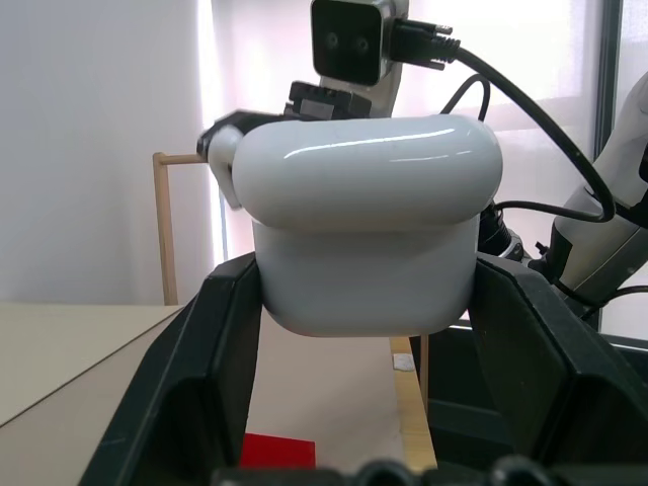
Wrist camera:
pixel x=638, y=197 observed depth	27 cm
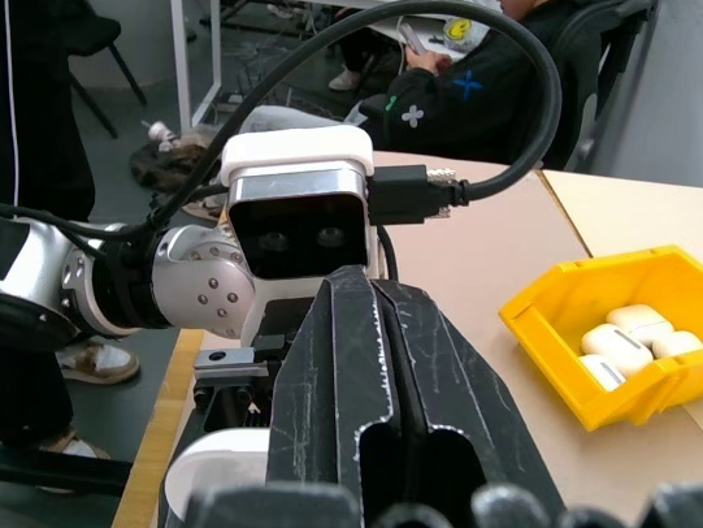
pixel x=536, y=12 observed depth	110 cm
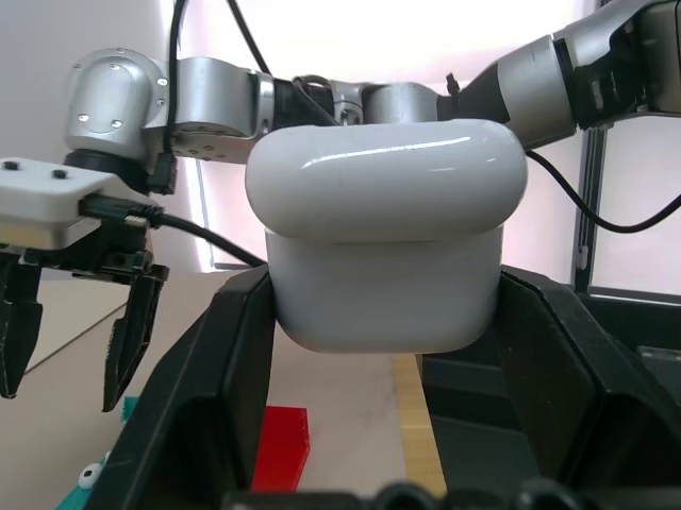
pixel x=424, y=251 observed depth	8 cm
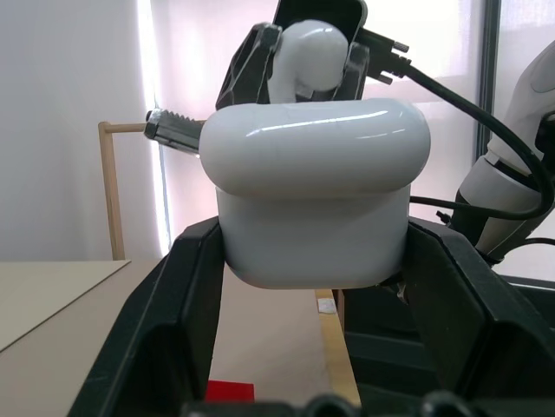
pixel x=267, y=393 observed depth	31 cm
